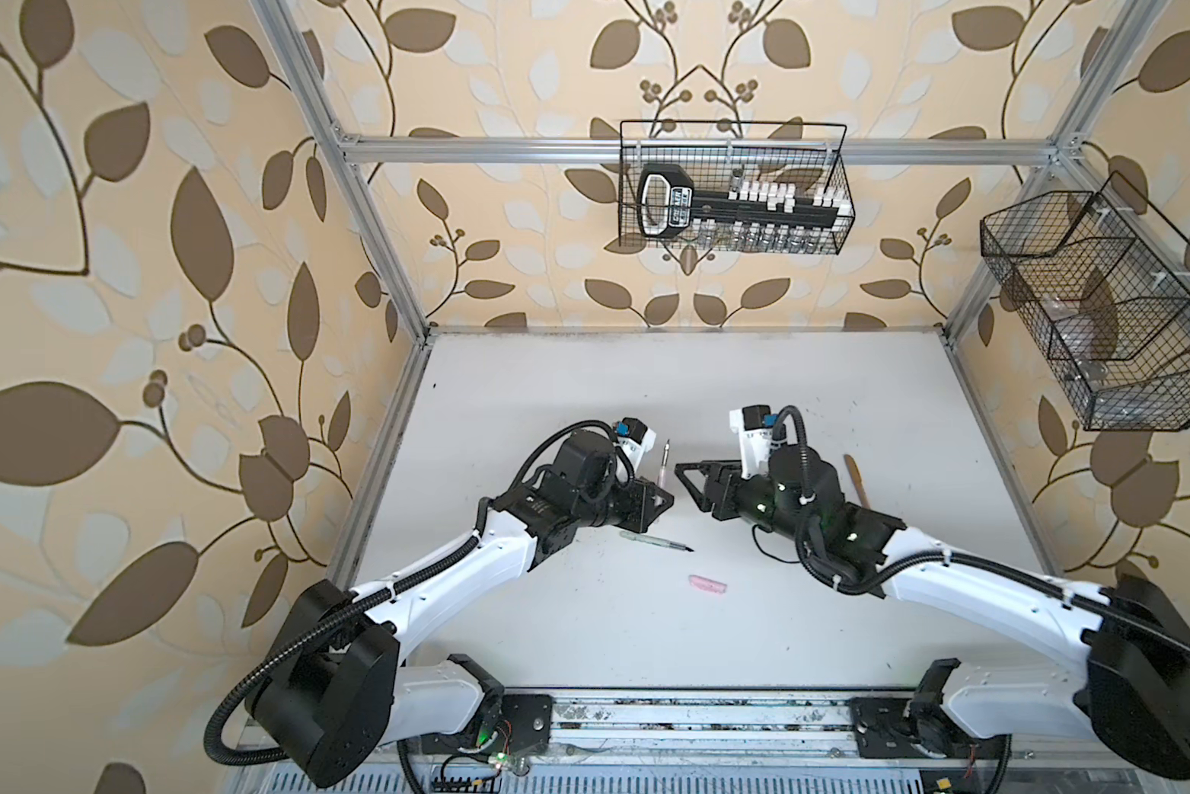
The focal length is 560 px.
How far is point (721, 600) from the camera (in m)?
0.870
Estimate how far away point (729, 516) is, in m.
0.691
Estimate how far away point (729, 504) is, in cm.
69.4
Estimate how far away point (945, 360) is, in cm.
117.5
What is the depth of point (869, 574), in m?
0.556
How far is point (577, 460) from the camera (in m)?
0.641
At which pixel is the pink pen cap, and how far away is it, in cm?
(701, 581), 87.6 cm
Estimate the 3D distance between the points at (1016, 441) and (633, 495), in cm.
79.8
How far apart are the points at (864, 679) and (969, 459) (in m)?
0.447
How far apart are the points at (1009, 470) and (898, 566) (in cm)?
67.9
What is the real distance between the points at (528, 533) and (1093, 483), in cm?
87.1
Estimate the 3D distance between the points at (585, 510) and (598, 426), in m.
0.136
